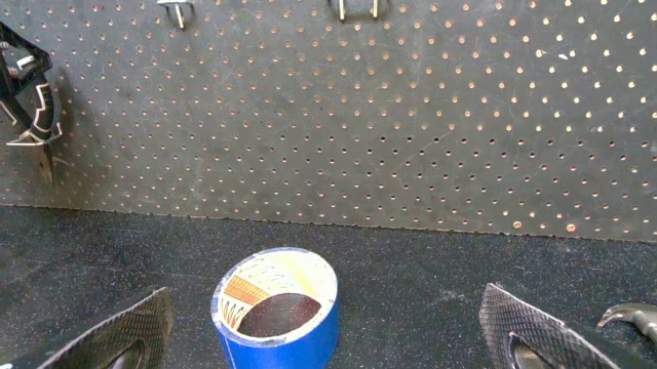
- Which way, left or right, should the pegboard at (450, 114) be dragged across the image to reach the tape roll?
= left
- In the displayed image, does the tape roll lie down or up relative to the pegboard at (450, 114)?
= down
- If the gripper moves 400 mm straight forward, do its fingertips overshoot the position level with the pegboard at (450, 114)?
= Yep
